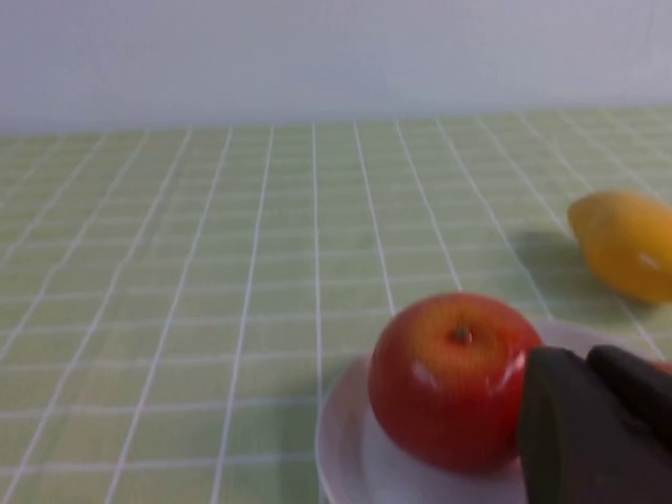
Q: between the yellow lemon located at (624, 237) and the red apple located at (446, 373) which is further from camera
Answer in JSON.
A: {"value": "yellow lemon"}
